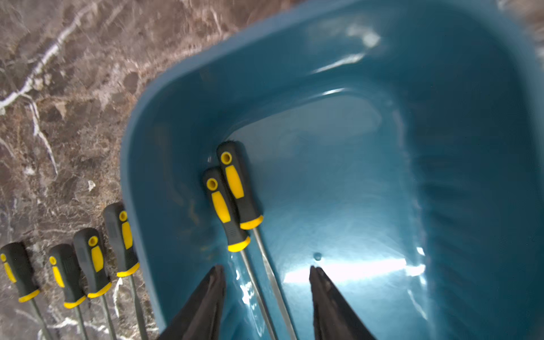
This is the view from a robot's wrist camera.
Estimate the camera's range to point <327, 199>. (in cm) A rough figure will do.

about 13cm

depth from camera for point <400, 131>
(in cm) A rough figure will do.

about 12cm

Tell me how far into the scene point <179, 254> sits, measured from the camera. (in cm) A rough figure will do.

about 12cm

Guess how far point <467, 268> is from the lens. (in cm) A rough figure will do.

about 10cm

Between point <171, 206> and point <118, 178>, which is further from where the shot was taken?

point <118, 178>

